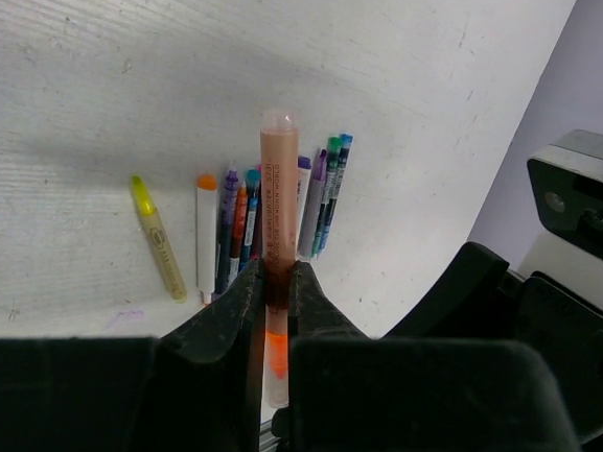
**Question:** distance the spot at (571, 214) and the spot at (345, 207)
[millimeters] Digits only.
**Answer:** 253

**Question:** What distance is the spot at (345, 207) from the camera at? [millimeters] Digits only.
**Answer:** 407

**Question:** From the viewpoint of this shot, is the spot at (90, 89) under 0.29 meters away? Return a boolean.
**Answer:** true

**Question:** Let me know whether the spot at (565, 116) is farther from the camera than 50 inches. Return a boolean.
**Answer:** false

